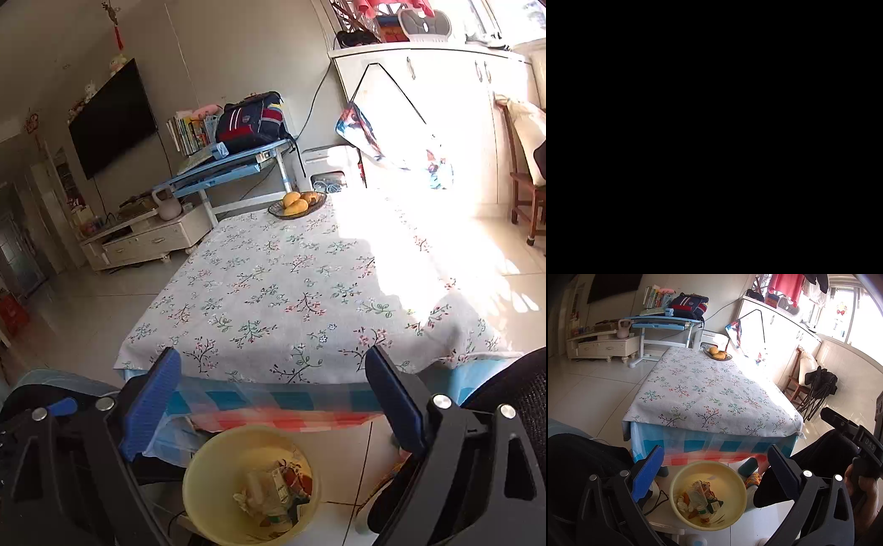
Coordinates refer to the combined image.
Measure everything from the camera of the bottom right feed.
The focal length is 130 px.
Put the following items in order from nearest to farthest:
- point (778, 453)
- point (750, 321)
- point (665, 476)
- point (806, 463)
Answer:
point (778, 453) < point (806, 463) < point (665, 476) < point (750, 321)

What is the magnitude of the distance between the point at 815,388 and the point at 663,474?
143.8 cm

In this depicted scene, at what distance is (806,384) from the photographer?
1172mm

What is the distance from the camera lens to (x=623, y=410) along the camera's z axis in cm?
74.7

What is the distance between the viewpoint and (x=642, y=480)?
0.067 m

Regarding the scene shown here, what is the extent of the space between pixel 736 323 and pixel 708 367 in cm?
99.1

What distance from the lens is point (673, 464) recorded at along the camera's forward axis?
40.5 cm

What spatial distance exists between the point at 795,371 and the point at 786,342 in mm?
409

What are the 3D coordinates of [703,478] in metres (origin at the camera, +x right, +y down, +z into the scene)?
(-0.044, 0.252, 0.432)

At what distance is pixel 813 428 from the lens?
1.212 meters

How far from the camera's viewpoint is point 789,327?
1.081 m

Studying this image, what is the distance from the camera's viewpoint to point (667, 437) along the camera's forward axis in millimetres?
298

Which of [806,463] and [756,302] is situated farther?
[756,302]

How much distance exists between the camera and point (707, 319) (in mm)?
1275

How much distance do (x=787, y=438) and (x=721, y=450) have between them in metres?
0.221

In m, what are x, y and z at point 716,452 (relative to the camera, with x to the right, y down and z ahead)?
(0.007, 0.134, 0.392)

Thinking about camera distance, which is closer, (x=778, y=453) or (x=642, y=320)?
(x=778, y=453)
